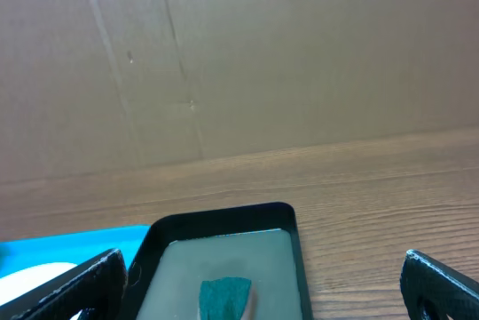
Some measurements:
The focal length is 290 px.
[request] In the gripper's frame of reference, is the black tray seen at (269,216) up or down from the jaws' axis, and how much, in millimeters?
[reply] down by 155 mm
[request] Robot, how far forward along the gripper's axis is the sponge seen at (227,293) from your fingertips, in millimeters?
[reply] approx. 120 mm
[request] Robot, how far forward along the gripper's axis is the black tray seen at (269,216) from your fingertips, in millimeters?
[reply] approx. 242 mm
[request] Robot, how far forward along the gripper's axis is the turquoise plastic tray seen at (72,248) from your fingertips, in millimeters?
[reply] approx. 251 mm
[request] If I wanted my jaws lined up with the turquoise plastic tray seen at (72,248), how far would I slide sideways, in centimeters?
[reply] left by 27.8 cm
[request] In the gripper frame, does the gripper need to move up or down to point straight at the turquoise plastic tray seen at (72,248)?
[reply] down
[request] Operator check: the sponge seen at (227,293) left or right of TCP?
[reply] left
